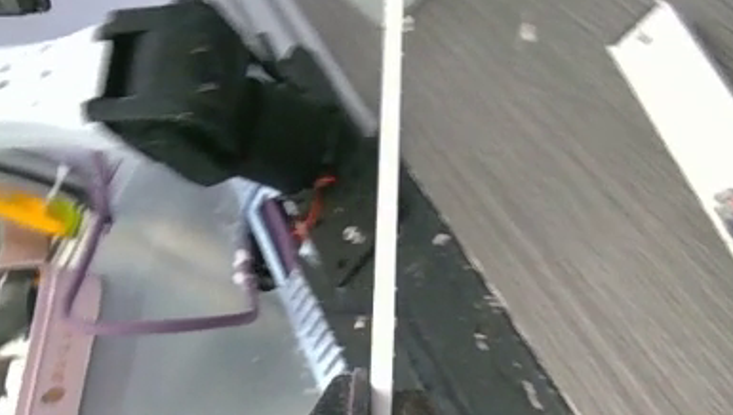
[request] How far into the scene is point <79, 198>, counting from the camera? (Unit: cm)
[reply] The camera is 83.3 cm from point <79, 198>.
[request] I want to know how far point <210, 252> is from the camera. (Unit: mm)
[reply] Its depth is about 642 mm.
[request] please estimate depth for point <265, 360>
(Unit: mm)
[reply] Somewhere near 543 mm.
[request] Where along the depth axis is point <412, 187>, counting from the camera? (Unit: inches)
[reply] Somewhere near 18.6 in.
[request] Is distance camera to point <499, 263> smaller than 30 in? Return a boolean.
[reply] true
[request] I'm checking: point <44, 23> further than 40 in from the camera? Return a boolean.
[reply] false
